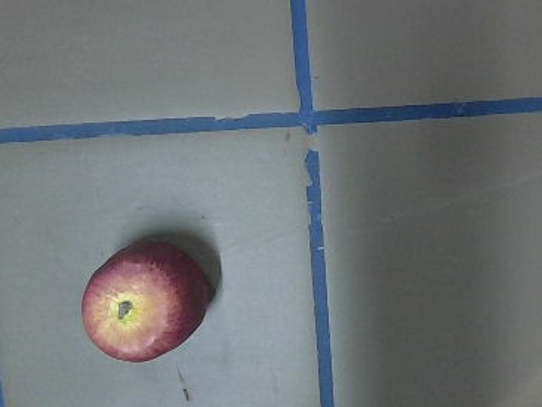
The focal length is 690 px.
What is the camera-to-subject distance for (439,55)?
0.456 metres

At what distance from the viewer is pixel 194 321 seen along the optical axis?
451mm

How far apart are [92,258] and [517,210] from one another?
0.302 metres

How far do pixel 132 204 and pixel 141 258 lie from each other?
0.060m

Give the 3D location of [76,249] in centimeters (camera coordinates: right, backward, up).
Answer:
(-13.7, -50.1, -3.3)

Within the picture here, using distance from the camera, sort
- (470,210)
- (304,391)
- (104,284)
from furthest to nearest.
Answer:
1. (304,391)
2. (470,210)
3. (104,284)

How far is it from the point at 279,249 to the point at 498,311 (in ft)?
0.536

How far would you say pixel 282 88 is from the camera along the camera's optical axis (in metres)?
0.469

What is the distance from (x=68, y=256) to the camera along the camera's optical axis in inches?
19.77

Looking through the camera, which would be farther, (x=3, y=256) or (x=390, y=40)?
(x=3, y=256)

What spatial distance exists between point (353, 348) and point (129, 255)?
0.172m

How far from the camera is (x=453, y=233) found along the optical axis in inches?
18.63

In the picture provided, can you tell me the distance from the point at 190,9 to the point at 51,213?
17.2cm

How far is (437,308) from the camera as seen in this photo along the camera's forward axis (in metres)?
0.483

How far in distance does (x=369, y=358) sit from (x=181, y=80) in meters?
0.237

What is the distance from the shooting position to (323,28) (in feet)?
1.511

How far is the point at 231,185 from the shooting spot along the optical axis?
483 mm

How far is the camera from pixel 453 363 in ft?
1.602

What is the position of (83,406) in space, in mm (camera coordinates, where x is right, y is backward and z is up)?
(-137, -519, -150)

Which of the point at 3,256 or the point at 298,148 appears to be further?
the point at 3,256

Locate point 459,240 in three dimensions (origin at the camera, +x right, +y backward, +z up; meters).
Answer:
(0.133, -0.474, -0.026)

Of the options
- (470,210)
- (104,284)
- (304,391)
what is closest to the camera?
(104,284)
